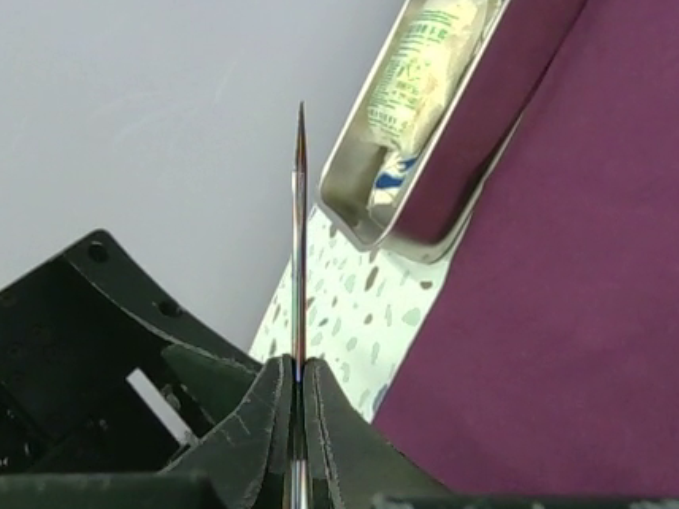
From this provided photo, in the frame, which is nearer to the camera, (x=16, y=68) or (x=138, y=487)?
(x=138, y=487)

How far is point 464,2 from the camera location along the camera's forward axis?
406 millimetres

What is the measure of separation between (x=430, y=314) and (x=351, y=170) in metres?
0.174

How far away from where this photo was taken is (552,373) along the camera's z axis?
0.884 ft

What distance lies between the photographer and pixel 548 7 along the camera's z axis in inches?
13.48

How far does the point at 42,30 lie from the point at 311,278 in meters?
0.353

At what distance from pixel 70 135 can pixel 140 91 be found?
0.084 metres

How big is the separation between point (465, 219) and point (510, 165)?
0.040m

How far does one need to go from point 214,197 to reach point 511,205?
41.3 centimetres

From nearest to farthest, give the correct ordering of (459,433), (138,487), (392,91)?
(138,487) → (459,433) → (392,91)

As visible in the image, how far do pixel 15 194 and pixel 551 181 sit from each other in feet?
1.734

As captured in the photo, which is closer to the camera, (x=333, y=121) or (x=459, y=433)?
(x=459, y=433)

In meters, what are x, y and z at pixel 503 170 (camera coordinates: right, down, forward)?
(0.092, -0.046, 0.359)

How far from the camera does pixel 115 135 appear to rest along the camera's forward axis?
63.7 cm

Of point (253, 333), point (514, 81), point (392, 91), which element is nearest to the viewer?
point (514, 81)

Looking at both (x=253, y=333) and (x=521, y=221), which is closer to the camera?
(x=521, y=221)

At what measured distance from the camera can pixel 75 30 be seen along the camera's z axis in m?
0.605

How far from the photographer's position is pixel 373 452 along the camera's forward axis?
87 mm

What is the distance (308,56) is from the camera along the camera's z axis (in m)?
0.681

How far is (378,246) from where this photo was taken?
0.373 meters

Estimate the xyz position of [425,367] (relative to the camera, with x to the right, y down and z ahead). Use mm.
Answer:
(49, 64, 353)

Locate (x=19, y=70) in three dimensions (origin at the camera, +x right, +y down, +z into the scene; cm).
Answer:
(-31.0, -17.8, 59.7)

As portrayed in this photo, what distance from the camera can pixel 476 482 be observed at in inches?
11.17
